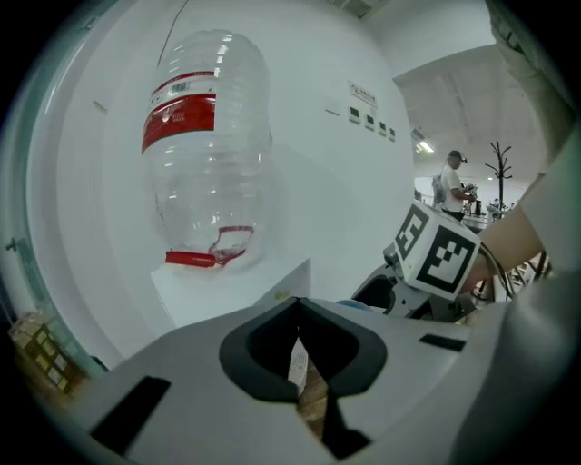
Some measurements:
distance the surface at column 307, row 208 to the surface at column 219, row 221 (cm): 37.2
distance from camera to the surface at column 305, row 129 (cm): 49.9
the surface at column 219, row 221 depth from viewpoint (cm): 27.9
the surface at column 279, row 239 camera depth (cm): 54.1
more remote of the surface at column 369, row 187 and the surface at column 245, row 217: surface at column 369, row 187
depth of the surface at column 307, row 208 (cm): 56.7
